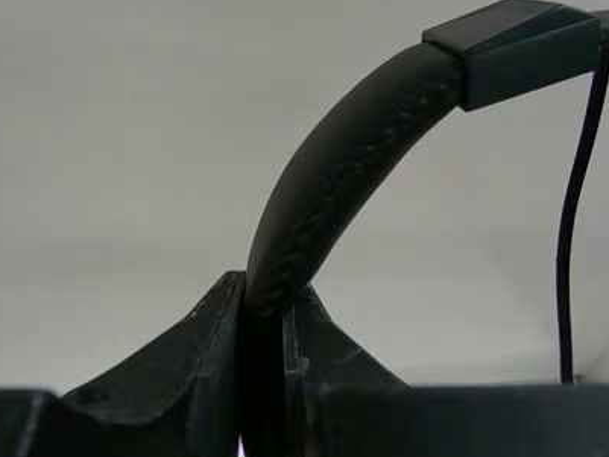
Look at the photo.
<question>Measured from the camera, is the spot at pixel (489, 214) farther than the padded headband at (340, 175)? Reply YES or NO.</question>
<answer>YES</answer>
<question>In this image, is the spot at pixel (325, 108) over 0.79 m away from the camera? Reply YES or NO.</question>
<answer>NO</answer>
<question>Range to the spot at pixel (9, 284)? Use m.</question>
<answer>I'd say 0.507 m.</answer>
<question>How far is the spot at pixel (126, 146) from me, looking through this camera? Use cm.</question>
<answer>Maybe 43.8 cm.</answer>
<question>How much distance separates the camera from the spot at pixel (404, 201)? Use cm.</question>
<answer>Somewhere near 55.4 cm.</answer>
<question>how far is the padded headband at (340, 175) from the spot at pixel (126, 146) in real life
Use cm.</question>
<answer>Straight line: 35.8 cm.</answer>
